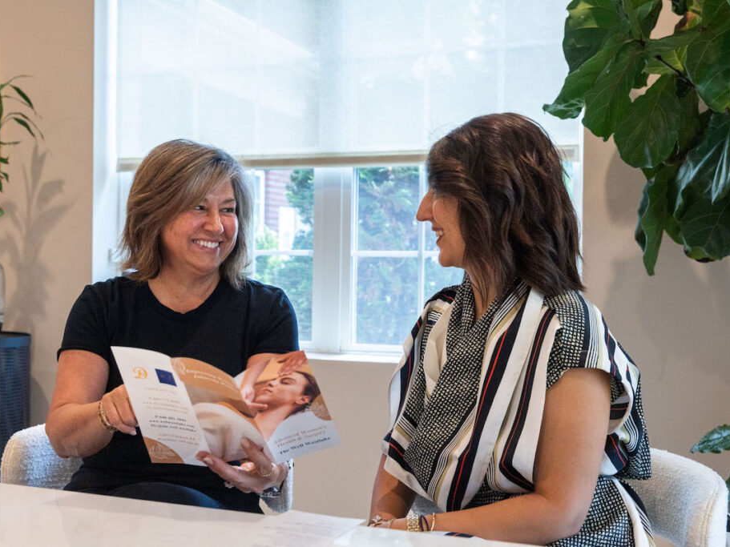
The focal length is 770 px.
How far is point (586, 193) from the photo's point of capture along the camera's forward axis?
8.46 feet

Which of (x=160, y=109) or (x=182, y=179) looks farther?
(x=160, y=109)

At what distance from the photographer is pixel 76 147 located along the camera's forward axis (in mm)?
3308

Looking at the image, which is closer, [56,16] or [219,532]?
[219,532]

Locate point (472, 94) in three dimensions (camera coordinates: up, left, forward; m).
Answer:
(0.65, -0.39, 2.79)

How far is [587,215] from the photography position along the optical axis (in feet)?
8.46

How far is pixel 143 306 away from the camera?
187 centimetres

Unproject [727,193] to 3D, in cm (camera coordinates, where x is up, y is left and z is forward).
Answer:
(20, -91, 195)

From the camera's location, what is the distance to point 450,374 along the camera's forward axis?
4.62ft

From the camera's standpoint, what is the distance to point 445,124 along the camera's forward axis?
9.21ft

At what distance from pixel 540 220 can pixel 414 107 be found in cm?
159

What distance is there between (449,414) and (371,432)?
1.54 m

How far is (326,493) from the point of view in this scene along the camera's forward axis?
2.95 meters

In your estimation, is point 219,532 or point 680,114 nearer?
point 219,532

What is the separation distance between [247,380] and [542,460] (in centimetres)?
50

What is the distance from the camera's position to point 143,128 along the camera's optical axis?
3.28 m

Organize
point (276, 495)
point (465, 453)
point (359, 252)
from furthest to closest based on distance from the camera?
point (359, 252) → point (276, 495) → point (465, 453)

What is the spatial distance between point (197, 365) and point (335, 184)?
6.34ft

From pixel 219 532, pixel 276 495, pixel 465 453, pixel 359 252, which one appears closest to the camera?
pixel 219 532

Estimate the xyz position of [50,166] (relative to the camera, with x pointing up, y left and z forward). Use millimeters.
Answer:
(468, 1384, 3358)

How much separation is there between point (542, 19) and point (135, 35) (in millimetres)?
1705

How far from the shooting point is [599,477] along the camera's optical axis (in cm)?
134

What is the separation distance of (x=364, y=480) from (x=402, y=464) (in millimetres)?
1463
